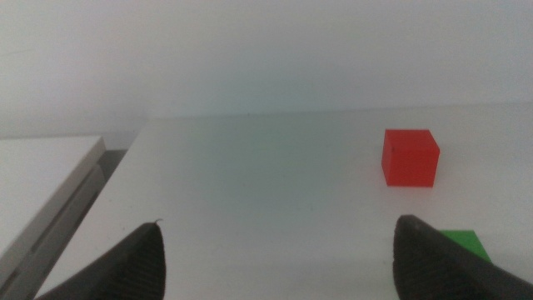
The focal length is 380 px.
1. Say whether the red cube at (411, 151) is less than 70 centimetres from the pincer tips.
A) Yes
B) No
A
